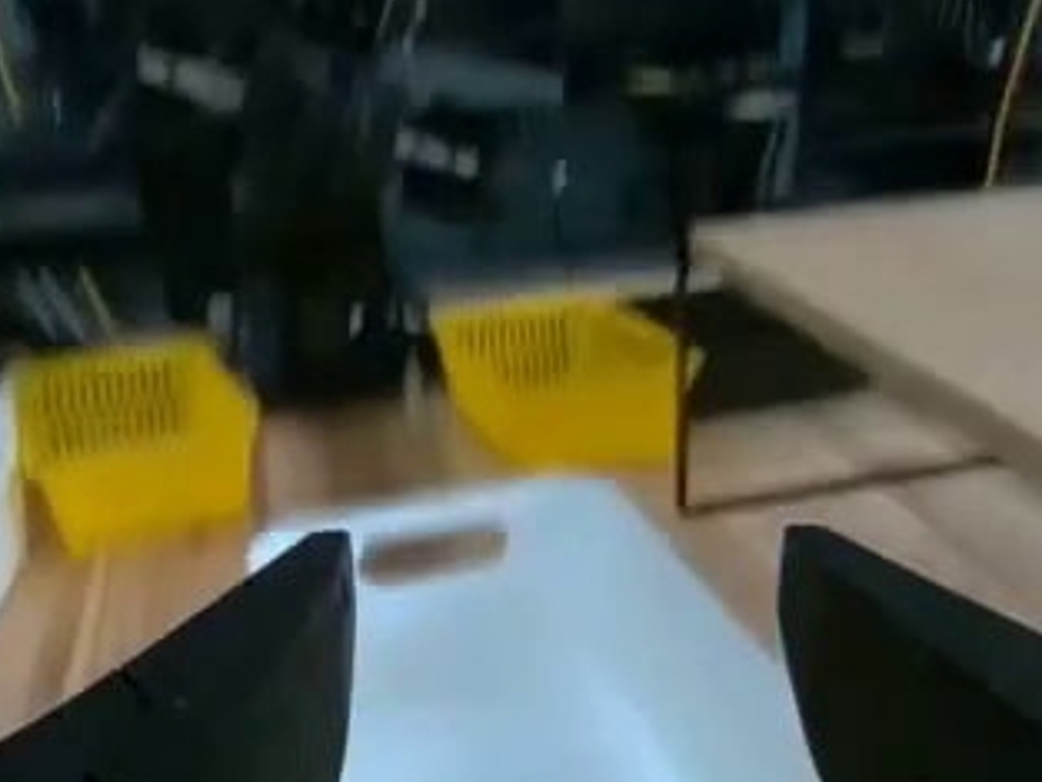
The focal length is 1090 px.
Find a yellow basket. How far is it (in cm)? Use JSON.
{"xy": [134, 414], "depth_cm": 65.2}
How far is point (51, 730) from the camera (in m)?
0.065
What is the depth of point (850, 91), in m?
2.545
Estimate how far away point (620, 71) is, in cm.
271.0
